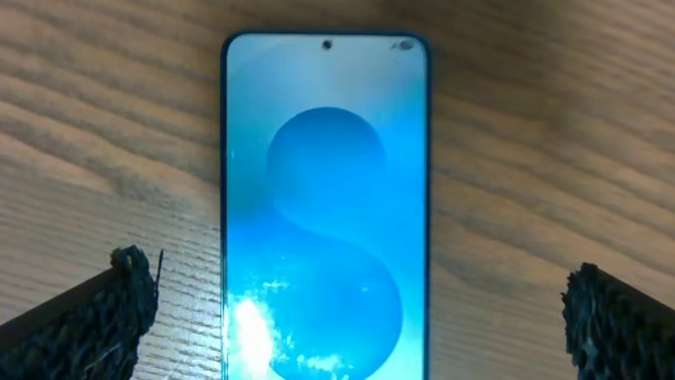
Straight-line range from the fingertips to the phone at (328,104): eight centimetres.
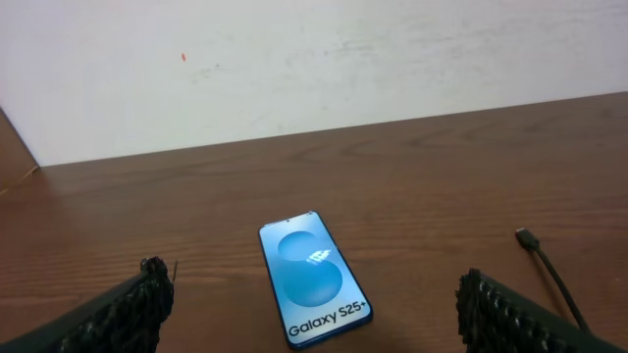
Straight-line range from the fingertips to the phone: nineteen centimetres.
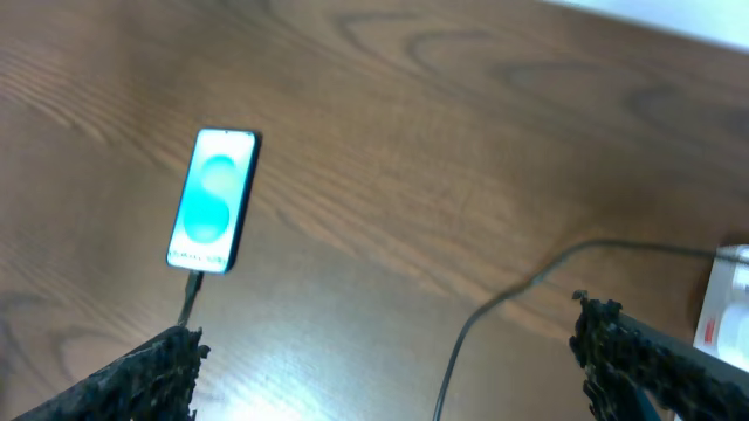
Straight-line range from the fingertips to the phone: thirty-six centimetres.
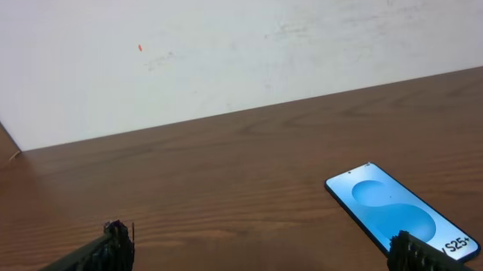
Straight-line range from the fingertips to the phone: twenty-five centimetres.
